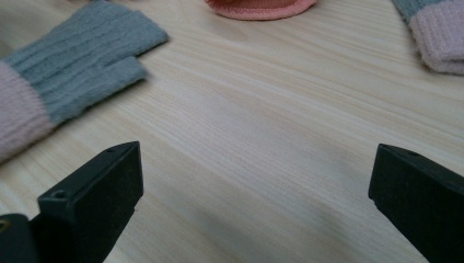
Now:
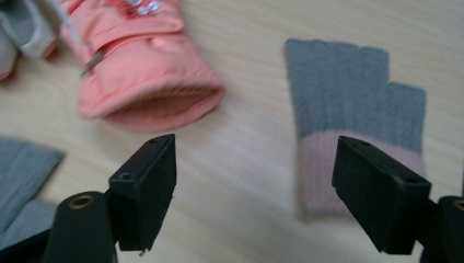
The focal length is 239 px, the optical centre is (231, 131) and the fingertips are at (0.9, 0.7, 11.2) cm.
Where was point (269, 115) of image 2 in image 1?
[371, 9]
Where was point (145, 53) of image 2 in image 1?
out of view
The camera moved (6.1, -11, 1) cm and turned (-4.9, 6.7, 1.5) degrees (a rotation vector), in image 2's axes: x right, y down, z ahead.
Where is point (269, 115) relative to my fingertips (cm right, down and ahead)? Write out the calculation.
In image 1: (371, 9)
Lens distortion: small
Corrected for the turn = (371, 9) rotated by (4.9, -6.7, -1.5) degrees = (338, -13)
Disparity in y = -13 - 115 = -128 px
Pixels from centre = -13 - 131 = -144 px
Depth = (focal length * move down - pixels from centre * move ahead) / disparity = (239 * (-11) - (-144) * 1) / (-128) = (-2629 - (-144)) / (-128) = -2485 / (-128) = 19.4 cm
Right of the camera = (x - centre x) * depth / focal length = (269 - 231) * 19.4 / 239 = 3.1 cm
Down from the camera = (y - centre y) * depth / focal length = (115 - 131) * 19.4 / 239 = -1.3 cm
From the fingertips = (right, down, depth) - fingertips = (3.1, -1.3, 19.4) - (0.9, 0.7, 11.2) = (2.2, -2.0, 8.2) cm
Would the fingertips close on that exact spot? no
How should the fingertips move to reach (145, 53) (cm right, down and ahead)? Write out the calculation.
In image 1: out of view, so can't triangulate
Estimated depth ~ 15.6 cm
Right of the camera = (x - centre x) * depth / focal length = (145 - 231) * 15.6 / 239 = -5.6 cm
Down from the camera = (y - centre y) * depth / focal length = (53 - 131) * 15.6 / 239 = -5.1 cm
From the fingertips = (right, down, depth) - fingertips = (-5.6, -5.1, 15.6) - (0.9, 0.7, 11.2) = (-6.5, -5.8, 4.4) cm
Would the fingertips close on that exact spot? no
